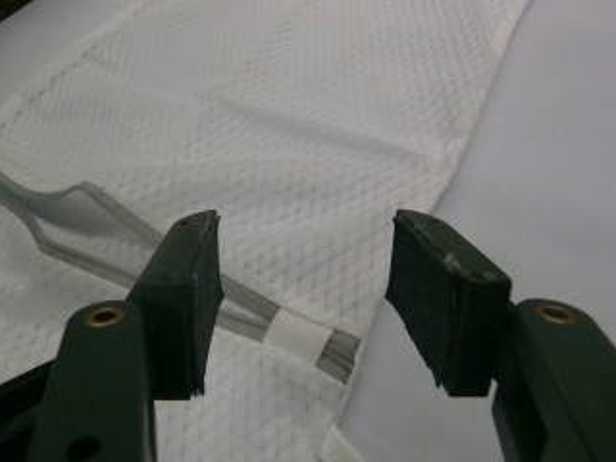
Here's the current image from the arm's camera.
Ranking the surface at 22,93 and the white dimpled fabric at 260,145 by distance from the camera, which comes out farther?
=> the surface at 22,93
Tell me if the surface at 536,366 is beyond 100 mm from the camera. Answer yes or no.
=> no
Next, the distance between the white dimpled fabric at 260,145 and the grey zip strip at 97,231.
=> around 98 mm
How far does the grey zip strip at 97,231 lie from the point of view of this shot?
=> around 207 mm
